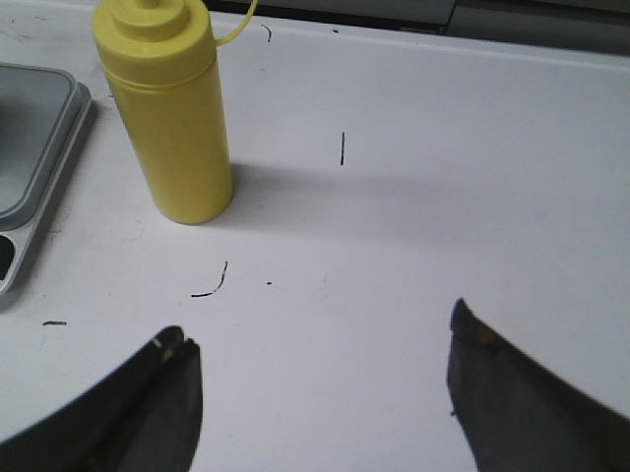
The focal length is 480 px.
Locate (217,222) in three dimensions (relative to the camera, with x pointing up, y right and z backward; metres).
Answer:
(0.001, -0.075, -0.383)

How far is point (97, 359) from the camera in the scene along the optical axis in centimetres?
32.3

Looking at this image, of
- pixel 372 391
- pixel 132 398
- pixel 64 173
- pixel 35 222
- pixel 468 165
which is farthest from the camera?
pixel 468 165

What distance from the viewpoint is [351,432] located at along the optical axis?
311 mm

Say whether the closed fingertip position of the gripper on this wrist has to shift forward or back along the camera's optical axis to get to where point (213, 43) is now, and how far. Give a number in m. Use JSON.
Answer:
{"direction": "forward", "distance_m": 0.150}

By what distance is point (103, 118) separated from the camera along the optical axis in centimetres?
42.7

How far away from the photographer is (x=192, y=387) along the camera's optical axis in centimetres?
11.0

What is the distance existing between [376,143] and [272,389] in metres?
0.23

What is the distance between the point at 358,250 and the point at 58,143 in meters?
0.25

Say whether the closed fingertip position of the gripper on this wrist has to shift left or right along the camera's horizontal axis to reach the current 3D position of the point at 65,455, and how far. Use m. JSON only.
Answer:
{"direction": "left", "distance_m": 0.036}

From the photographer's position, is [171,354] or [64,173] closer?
[171,354]

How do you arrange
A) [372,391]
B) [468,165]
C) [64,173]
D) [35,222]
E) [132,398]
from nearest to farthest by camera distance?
[132,398] < [372,391] < [35,222] < [64,173] < [468,165]

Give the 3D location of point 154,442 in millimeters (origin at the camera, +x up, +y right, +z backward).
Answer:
(-40, -29, -89)

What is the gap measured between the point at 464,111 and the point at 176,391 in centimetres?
42.7

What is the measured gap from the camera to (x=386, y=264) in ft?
1.23

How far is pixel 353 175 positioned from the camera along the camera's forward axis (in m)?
0.42

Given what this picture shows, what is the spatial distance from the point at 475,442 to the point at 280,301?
0.26 m

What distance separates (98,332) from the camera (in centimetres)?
33.2

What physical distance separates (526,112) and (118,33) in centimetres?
37.5

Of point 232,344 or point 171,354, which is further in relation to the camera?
point 232,344

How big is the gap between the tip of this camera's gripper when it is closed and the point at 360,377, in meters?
0.23

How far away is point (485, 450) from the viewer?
0.310 ft

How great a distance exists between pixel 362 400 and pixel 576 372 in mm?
152

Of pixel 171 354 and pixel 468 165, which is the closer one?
pixel 171 354

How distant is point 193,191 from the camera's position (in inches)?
13.52

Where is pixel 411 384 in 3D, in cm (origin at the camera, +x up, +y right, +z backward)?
(-10.8, 6.7, -32.9)

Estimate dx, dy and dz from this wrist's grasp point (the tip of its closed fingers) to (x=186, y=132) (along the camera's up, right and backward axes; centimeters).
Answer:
(8.7, -7.8, -17.4)
